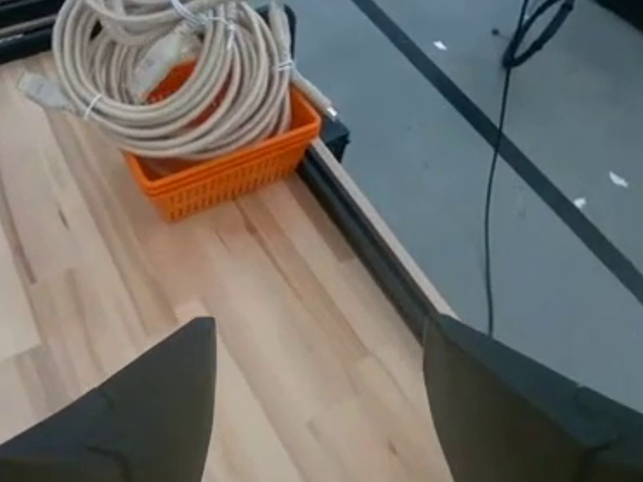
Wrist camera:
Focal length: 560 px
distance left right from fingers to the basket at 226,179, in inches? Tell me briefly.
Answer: Maybe 2.0 inches to the left.
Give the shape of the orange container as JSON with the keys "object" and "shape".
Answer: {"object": "orange container", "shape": "rectangular, open-topped"}
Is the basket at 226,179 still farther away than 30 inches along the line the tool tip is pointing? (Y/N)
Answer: N
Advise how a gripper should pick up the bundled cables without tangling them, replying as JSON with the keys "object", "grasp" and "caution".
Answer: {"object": "coiled cables", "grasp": "close around a thick section of the coil, taking several loops together", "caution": "lift slowly and avoid pulling on a single loop or a connector"}
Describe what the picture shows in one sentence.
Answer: Two dark gripper fingers reach over a light wood-grain surface where coiled beige cables sit in an orange plastic basket, with a grey floor crossed by a dark stripe beyond the edge.
